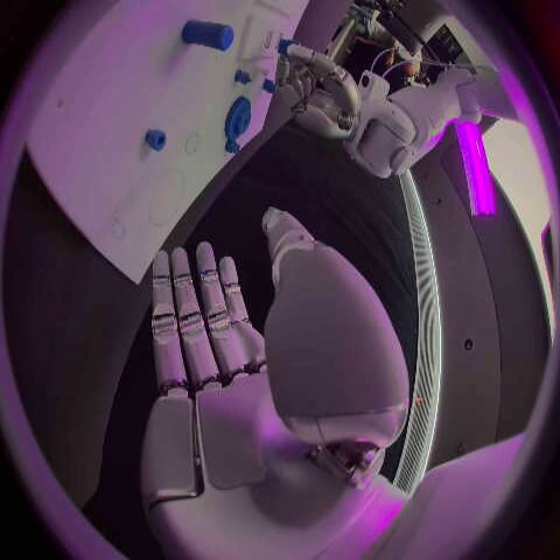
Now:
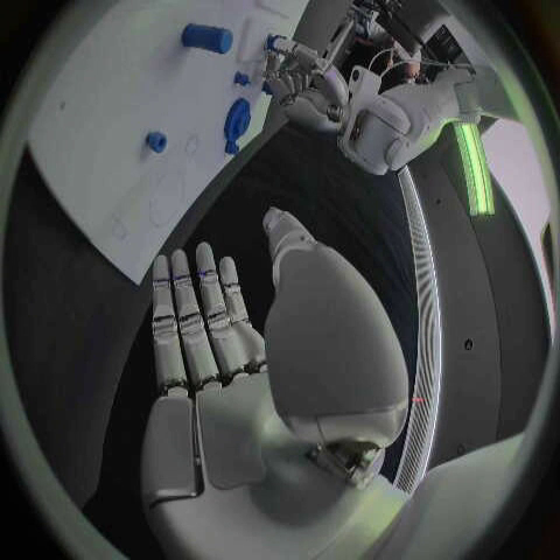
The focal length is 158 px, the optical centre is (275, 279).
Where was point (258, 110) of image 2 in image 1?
[258, 108]
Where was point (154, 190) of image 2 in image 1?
[154, 189]
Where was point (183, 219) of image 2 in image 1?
[183, 219]
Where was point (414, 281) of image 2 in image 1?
[414, 279]
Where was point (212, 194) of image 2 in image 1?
[213, 193]
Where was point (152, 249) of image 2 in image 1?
[151, 248]
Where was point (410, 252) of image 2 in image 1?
[410, 250]
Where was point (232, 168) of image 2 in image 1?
[232, 167]
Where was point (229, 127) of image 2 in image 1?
[229, 126]
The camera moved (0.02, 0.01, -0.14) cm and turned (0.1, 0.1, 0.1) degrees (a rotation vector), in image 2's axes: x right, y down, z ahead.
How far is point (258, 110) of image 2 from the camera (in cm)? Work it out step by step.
Same point in image 1: (258, 108)
Lens distortion: too large to triangulate
Depth by eye ~ 25.6 cm
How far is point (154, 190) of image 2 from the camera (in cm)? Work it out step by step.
Same point in image 1: (154, 189)
Lens distortion: too large to triangulate
Depth by eye ~ 13.5 cm
